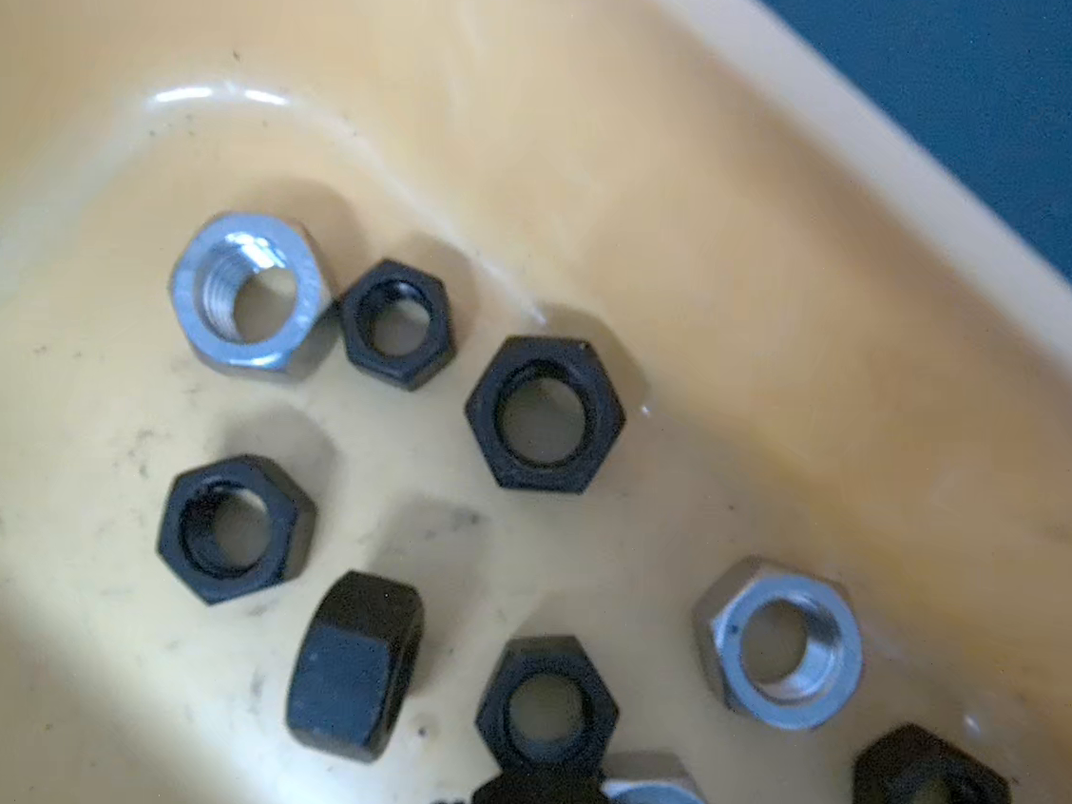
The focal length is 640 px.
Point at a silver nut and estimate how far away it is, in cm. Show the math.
Location: (794, 702)
Edge pixels: (749, 715), (804, 575)
Span in the image = sqrt((804 - 749)^2 + (715 - 575)^2) = 150 px
Physical span ≈ 2.2 cm
Distance from the camera = focal length * physical span / span in the image = 640 * 2.2 / 150 = 9.4 cm
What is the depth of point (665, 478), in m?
0.116
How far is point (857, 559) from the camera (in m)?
0.107
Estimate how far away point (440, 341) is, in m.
0.105
